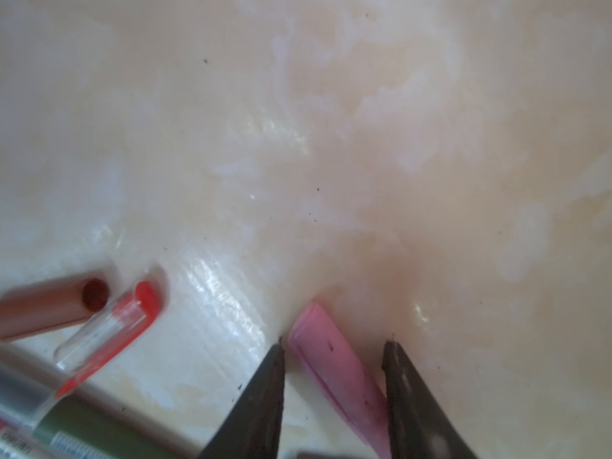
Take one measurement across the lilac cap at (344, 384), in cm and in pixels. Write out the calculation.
Actual size ~ 1.6 cm
Edges: (327, 398), (365, 369)
Size in pixels = sqrt((365 - 327)**2 + (398 - 369)**2) = 48 px
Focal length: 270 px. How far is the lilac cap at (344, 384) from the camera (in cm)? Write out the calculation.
Depth = focal length * actual size / size in pixels = 270 * 1.6 / 48 = 9.0 cm
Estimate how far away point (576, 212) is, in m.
0.089
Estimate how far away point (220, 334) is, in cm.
9.6
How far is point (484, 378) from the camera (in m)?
0.099
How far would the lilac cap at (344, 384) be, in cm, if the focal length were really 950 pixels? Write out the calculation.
Depth = focal length * actual size / size in pixels = 950 * 1.6 / 48 = 31.7 cm
